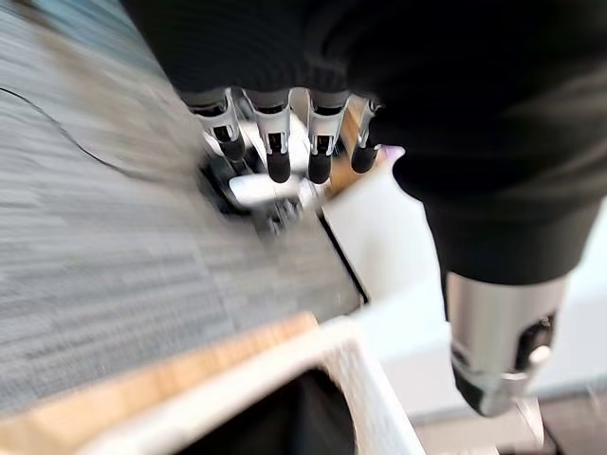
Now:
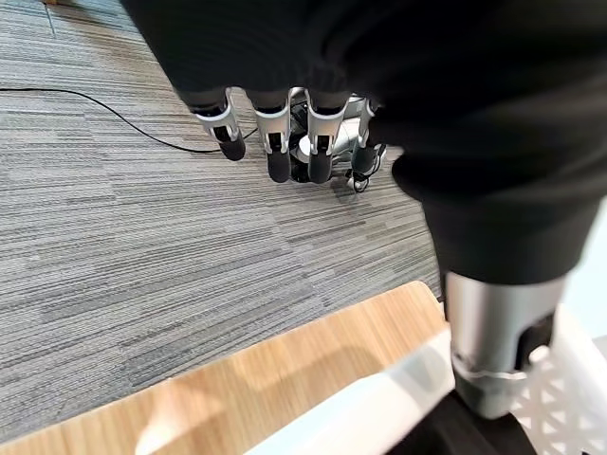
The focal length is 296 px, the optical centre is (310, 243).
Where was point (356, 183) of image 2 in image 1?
[274, 224]
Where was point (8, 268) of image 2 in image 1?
out of view
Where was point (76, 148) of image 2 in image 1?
[0, 148]
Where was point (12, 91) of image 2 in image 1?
out of view
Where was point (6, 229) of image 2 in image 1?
out of view
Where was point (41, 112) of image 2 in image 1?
out of view
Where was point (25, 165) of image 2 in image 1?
out of view
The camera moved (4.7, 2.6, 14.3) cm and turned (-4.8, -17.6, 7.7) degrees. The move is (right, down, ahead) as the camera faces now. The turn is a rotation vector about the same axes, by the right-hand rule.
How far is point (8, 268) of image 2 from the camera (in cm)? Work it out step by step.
Match in image 1: out of view, so can't triangulate
Depth ≈ 51.2 cm
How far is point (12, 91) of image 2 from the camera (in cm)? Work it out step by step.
Match in image 1: out of view, so can't triangulate
Depth ≈ 69.3 cm
